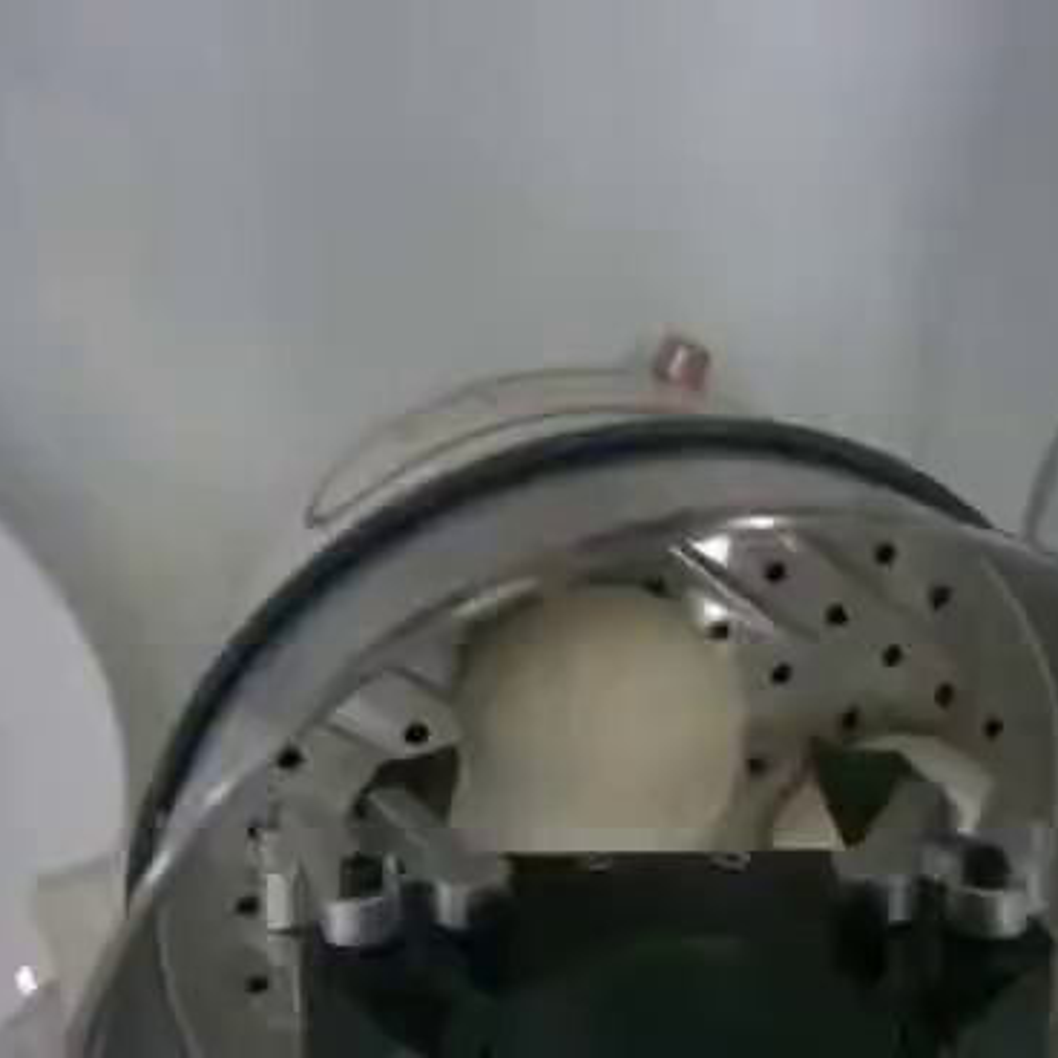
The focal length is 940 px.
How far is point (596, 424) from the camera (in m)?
0.24
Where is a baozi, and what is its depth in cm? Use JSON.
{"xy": [596, 705], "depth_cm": 21.7}
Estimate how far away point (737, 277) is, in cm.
38.3
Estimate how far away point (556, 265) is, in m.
0.36
